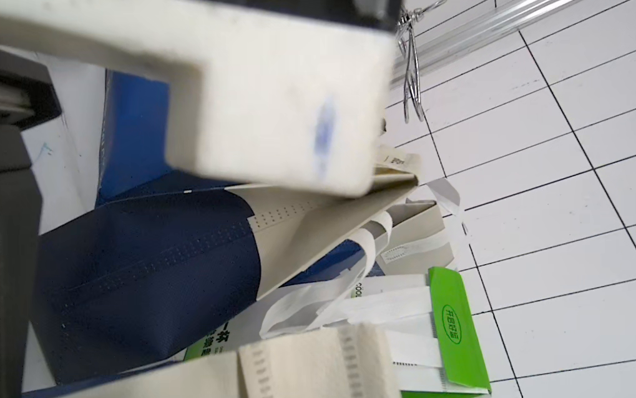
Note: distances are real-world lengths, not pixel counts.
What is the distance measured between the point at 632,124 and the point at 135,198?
0.637m

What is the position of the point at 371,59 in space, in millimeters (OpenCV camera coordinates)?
(7, -18, 63)

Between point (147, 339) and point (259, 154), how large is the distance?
0.747 feet

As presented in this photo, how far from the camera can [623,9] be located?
27.52 inches

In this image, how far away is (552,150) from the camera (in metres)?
0.643

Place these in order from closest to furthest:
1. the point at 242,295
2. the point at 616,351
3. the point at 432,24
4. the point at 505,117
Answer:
the point at 242,295, the point at 616,351, the point at 505,117, the point at 432,24

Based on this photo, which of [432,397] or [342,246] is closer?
[342,246]

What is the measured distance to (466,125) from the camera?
708mm

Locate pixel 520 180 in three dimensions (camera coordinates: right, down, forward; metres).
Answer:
(0.270, -0.021, 0.640)

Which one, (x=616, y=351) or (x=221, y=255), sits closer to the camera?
(x=221, y=255)

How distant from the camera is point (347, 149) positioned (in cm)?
6.4

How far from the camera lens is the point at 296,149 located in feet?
0.203

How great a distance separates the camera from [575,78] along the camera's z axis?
0.679 metres

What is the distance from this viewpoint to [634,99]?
63.5 centimetres

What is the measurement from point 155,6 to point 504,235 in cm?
62.5

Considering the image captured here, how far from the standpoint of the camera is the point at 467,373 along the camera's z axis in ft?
1.073

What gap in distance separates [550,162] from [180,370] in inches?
25.36

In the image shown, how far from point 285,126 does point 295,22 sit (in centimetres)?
1.3

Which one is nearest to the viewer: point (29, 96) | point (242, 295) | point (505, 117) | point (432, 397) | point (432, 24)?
point (29, 96)

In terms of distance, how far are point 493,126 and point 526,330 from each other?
284mm

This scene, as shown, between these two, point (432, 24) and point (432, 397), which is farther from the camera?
point (432, 24)

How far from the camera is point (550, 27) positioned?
2.396ft

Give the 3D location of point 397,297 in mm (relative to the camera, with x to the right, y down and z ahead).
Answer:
(67, 83, 386)
